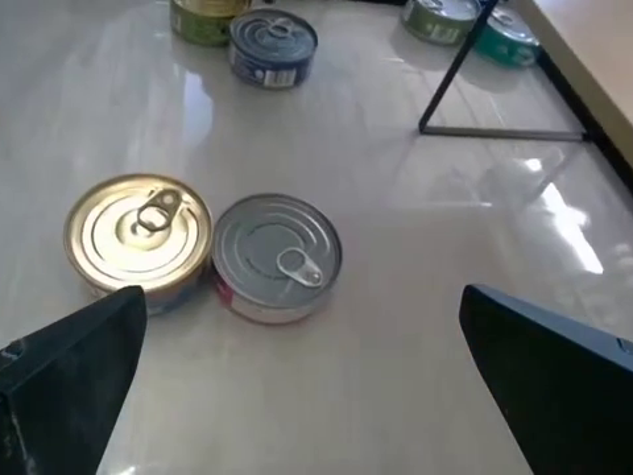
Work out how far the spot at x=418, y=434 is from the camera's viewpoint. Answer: The camera is 264 mm from the spot at x=418, y=434.
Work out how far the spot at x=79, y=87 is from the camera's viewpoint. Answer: The camera is 358 mm from the spot at x=79, y=87.
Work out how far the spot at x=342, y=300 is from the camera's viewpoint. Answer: The camera is 302 mm from the spot at x=342, y=300.
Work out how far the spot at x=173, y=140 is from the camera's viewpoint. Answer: The camera is 348 mm from the spot at x=173, y=140.
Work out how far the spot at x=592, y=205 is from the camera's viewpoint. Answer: The camera is 419 mm from the spot at x=592, y=205.
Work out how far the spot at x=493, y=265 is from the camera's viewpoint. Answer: The camera is 352 mm from the spot at x=493, y=265.
